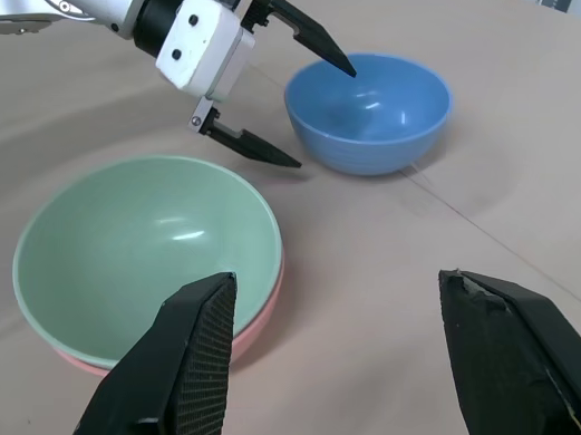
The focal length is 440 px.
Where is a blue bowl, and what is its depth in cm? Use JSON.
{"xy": [369, 114], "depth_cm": 39.4}
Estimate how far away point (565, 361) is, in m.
0.06
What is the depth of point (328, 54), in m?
0.32
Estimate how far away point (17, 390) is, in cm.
25.5
